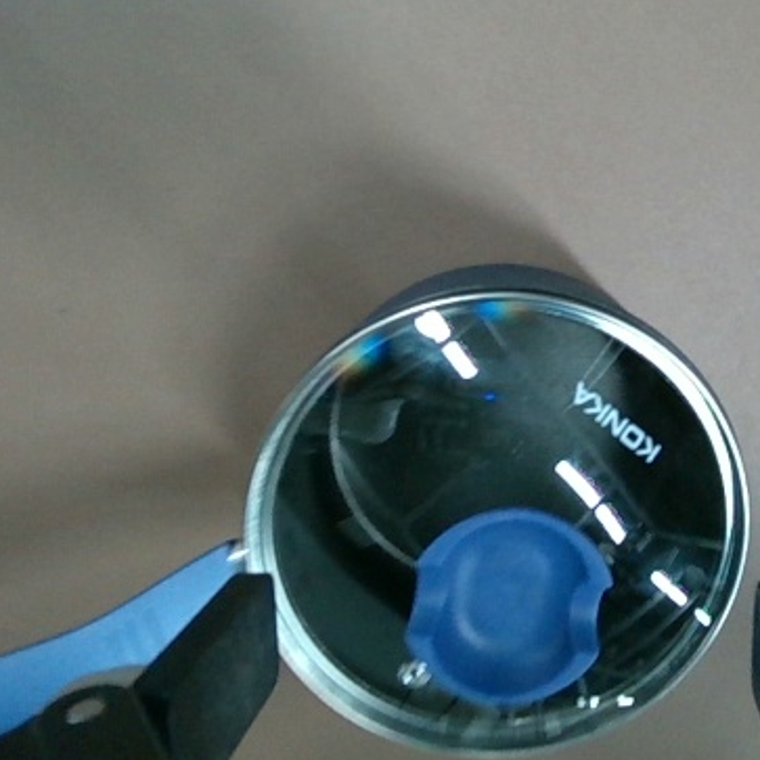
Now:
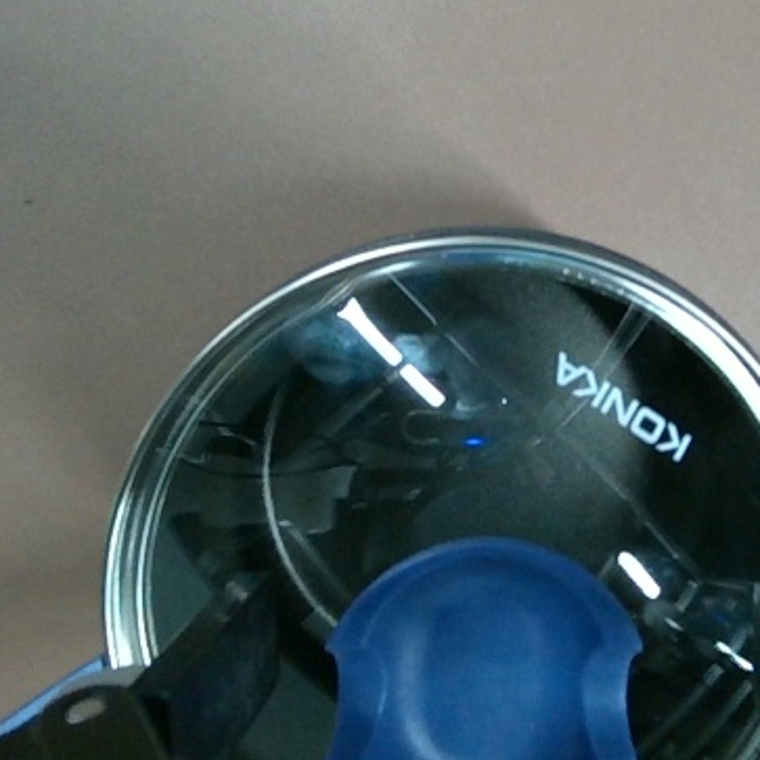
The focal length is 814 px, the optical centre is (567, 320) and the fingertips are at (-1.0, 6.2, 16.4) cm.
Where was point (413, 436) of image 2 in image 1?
[456, 402]
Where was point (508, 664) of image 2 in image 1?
[524, 585]
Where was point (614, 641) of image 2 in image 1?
[594, 578]
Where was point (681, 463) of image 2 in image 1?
[651, 464]
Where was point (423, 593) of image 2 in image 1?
[478, 537]
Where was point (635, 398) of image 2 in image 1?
[626, 417]
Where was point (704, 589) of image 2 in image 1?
[656, 539]
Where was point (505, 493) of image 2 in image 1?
[522, 457]
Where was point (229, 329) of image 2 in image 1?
[348, 345]
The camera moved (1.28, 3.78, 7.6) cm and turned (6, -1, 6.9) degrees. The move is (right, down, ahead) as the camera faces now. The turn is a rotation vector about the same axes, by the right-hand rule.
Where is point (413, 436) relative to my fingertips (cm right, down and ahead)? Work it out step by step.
Match in image 1: (456, 402)
Lens distortion: small
With the camera's turn undone = (456, 402) rotated by (-6, 1, -6.9) degrees = (485, 501)
Shift in x = 485 - 413 = 72 px
Pixels from centre = 485 - 567 = -82 px
Depth = (focal length * move right - pixels from centre * move ahead) / shift = (814 * 1.28 - (-82) * 7.6) / 72 = (1041.92 - (-623.2)) / 72 = 1665.12 / 72 = 23.1 cm
Right of the camera = (x - centre x) * depth / focal length = (413 - 567) * 23.1 / 814 = -4.4 cm
Down from the camera = (y - centre y) * depth / focal length = (436 - 320) * 23.1 / 814 = 3.3 cm
From the fingertips = (right, down, depth) - fingertips = (-4.4, 3.3, 23.1) - (-1.0, 6.2, 16.4) = (-3.4, -2.9, 6.7) cm
Would closing now pinch that exact spot? no
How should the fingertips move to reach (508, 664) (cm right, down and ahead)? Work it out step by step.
Match in image 1: (524, 585)
Lens distortion: small
With the camera's turn undone = (524, 585) rotated by (-6, 1, -6.9) degrees = (575, 685)
Shift in x = 575 - 508 = 67 px
Pixels from centre = 575 - 567 = 8 px
Depth = (focal length * move right - pixels from centre * move ahead) / shift = (814 * 1.28 - 8 * 7.6) / 67 = (1041.92 - 60.8) / 67 = 981.12 / 67 = 14.6 cm
Right of the camera = (x - centre x) * depth / focal length = (508 - 567) * 14.6 / 814 = -1.1 cm
Down from the camera = (y - centre y) * depth / focal length = (664 - 320) * 14.6 / 814 = 6.2 cm
From the fingertips = (right, down, depth) - fingertips = (-1.1, 6.2, 14.6) - (-1.0, 6.2, 16.4) = (-0.1, 0.0, -1.8) cm
Would closing now pinch that exact spot? yes
